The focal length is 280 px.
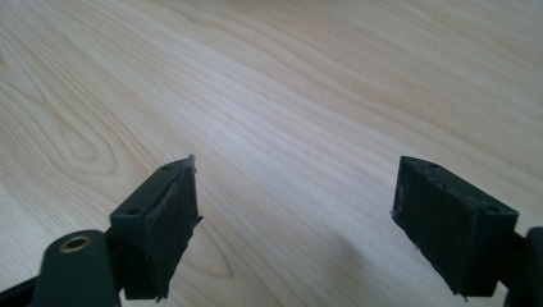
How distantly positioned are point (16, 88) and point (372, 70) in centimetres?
21.5

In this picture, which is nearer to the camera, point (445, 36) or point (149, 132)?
point (149, 132)

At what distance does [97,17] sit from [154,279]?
21.3 cm

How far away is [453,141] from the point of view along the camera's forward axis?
0.151 m

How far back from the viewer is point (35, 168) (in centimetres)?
13.5

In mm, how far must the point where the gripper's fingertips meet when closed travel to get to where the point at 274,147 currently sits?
35

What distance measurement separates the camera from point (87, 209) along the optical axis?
0.125 meters

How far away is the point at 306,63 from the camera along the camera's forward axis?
0.180m

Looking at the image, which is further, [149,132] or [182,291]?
[149,132]

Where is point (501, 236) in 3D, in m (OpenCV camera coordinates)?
(0.051, 0.018, 0.062)

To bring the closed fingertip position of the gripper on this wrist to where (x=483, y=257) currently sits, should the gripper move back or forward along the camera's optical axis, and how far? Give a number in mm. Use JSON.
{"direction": "back", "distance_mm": 49}

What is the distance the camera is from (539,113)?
0.539ft

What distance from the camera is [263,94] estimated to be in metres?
0.165

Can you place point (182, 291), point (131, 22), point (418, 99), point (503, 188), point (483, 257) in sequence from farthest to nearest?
point (131, 22) → point (418, 99) → point (503, 188) → point (182, 291) → point (483, 257)

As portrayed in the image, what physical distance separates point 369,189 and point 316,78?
77mm

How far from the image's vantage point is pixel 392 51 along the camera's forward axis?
0.618ft

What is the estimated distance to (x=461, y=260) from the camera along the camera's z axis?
66 millimetres

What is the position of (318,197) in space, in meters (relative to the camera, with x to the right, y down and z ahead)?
(0.022, 0.021, 0.131)

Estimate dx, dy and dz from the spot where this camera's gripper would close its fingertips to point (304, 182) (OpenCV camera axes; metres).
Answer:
(0.007, 0.008, 0.023)

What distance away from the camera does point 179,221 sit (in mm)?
79

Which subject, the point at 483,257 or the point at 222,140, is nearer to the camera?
the point at 483,257

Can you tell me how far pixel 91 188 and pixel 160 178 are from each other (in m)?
0.075

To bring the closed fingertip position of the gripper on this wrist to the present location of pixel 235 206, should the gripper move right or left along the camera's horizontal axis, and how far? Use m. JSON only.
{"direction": "left", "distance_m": 0.025}

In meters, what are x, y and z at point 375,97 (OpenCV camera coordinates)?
(0.063, -0.033, 0.166)

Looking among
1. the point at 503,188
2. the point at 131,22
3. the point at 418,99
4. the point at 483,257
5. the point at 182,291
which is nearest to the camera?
the point at 483,257

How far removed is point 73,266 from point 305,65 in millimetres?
160

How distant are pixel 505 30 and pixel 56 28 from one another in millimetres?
324
